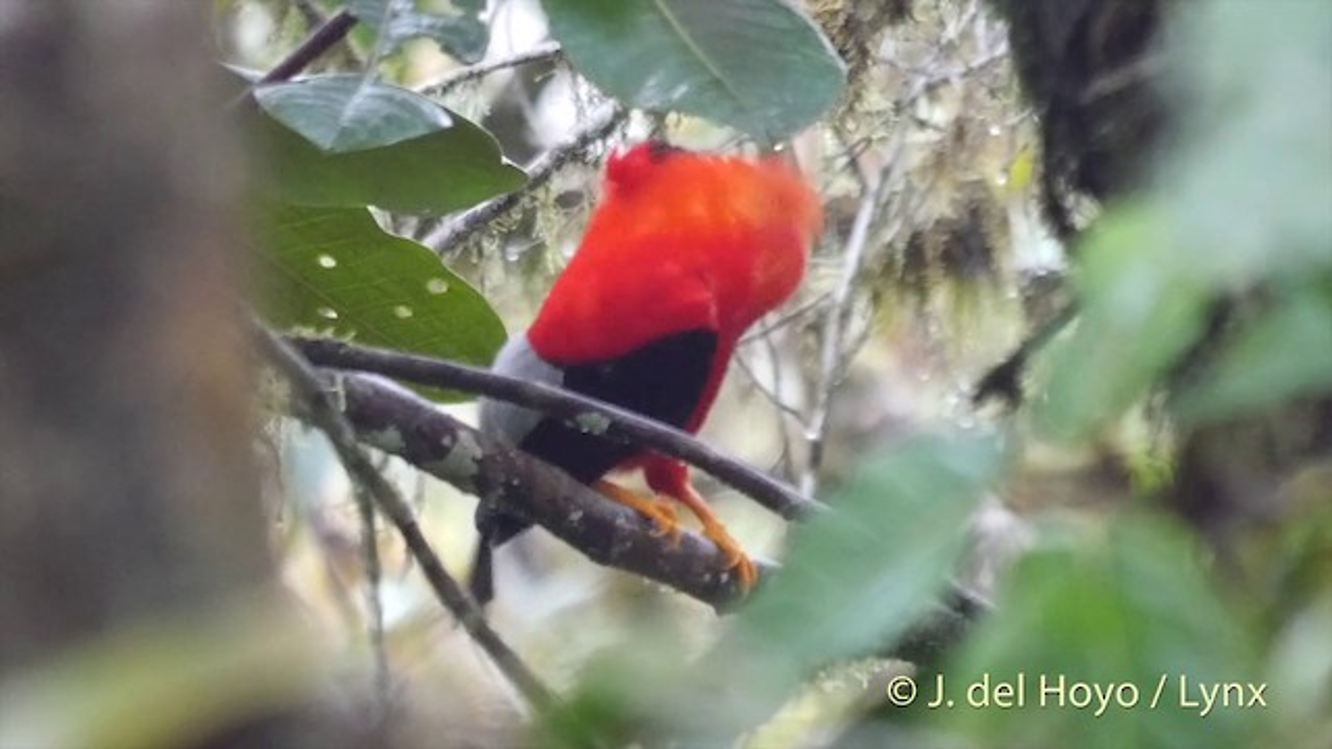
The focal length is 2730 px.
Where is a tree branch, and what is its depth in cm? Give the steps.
Location: (565, 408)
Opposite edges: (298, 338), (823, 508)
Size in pixels = √((823 - 298)² + (508 - 338)²) = 552 px
True size ≈ 30.1 cm
Depth = focal length · true size / size in pixels = 2730 · 30.1 / 552 = 148.9 cm
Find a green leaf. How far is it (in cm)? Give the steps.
Location: (852, 577)
Opposite edges: (694, 739), (989, 440)
Size in pixels = √((989 - 694)² + (739 - 440)²) = 420 px
True size ≈ 13.4 cm
Depth = focal length · true size / size in pixels = 2730 · 13.4 / 420 = 87.1 cm
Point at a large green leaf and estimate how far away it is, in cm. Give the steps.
Location: (386, 167)
Opposite edges: (261, 142), (523, 175)
Size in pixels = √((523 - 261)² + (175 - 142)²) = 264 px
True size ≈ 14.5 cm
Depth = focal length · true size / size in pixels = 2730 · 14.5 / 264 = 149.9 cm
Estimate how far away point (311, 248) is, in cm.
157.6
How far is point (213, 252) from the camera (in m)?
0.81
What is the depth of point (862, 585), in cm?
86.7
